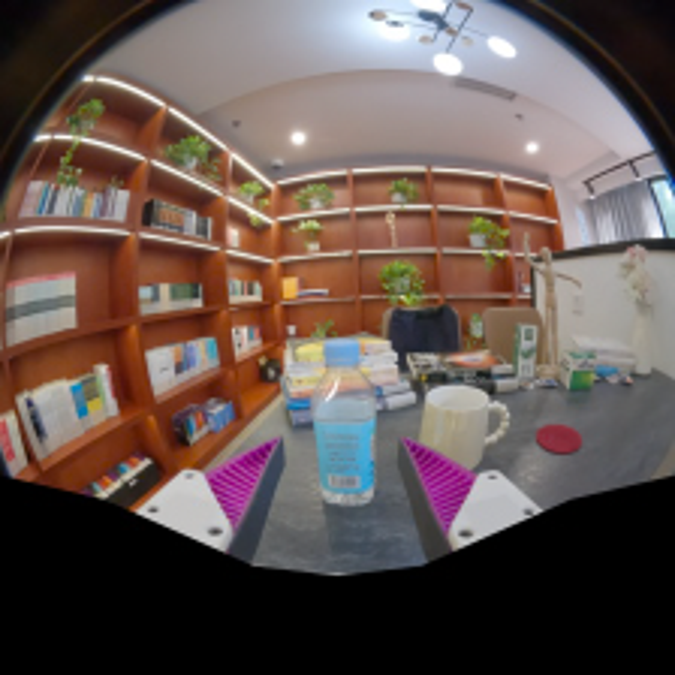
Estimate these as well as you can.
(1) What's nearer the camera in this picture, pixel <293, 378> or pixel <323, 314>?
[a] pixel <323, 314>
[b] pixel <293, 378>
Solution: b
(2) What's nearer the camera in this picture, pixel <339, 507> or pixel <290, 224>?
[a] pixel <339, 507>
[b] pixel <290, 224>
Solution: a
(3) What's nearer the camera in this picture, pixel <468, 152> or pixel <149, 335>?
[a] pixel <149, 335>
[b] pixel <468, 152>
Solution: a
(4) the depth at pixel <308, 345>?
[a] 0.3 meters
[b] 0.5 meters
Solution: b
(5) Say how far pixel <323, 314> is from pixel <290, 224>.
[a] 1.1 meters
[b] 1.6 meters
Solution: a
(6) Calculate the distance from pixel <339, 507> to pixel <468, 152>.
[a] 2.8 meters
[b] 6.1 meters
Solution: a
(7) Tell me how far it is between pixel <293, 378> and pixel <308, 345>. A rough figure will do.
Solution: 0.1 meters
